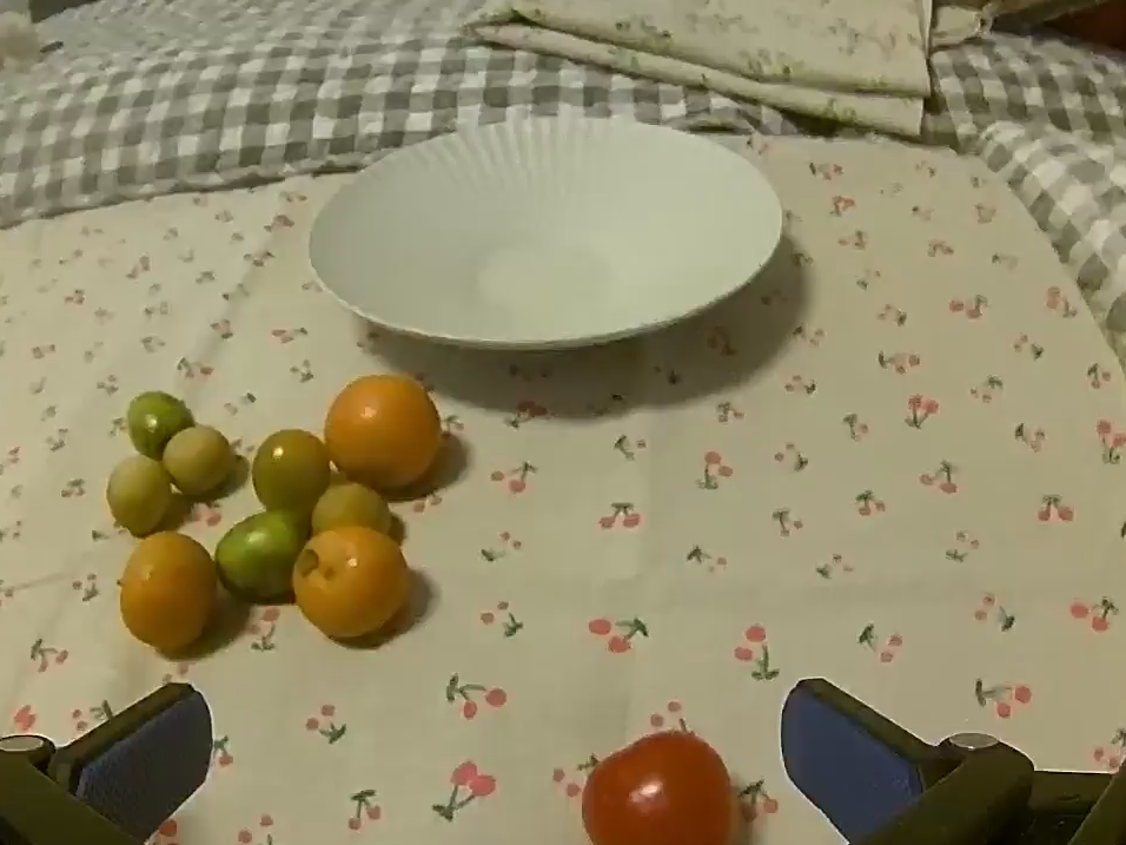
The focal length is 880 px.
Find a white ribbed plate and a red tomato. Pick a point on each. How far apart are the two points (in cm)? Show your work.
White ribbed plate: pixel (545, 236), depth ≈ 43.2 cm
Red tomato: pixel (660, 813), depth ≈ 19.2 cm
Offset in the image plane ≈ 20.0 cm
Depth offset = 43.2 - 19.2 = 24.0 cm
Straight-line distance = sqrt(offset in the image plane^2 + depth offset^2) = sqrt(20.0^2 + 24.0^2) = 31.2 cm
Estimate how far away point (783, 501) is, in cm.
29.2
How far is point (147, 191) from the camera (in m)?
0.531
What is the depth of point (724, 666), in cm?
24.9
